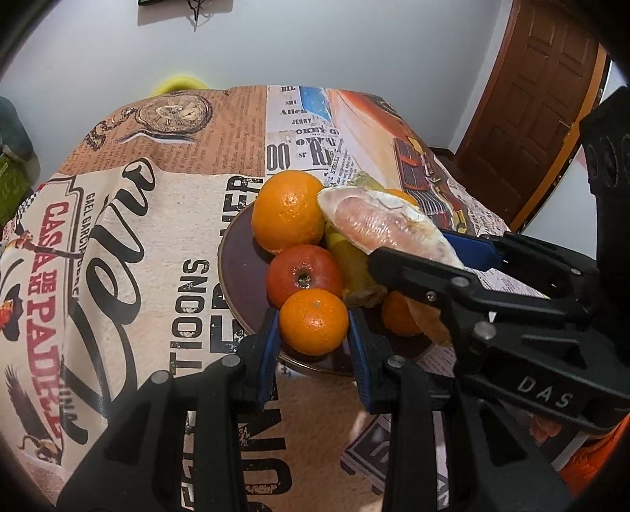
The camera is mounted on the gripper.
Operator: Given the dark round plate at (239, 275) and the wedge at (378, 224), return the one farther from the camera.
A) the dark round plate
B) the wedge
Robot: A) the dark round plate
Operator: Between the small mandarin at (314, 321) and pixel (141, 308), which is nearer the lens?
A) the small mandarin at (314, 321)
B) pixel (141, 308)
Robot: A) the small mandarin at (314, 321)
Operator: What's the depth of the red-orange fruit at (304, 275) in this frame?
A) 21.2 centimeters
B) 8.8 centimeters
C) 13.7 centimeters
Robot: C) 13.7 centimeters
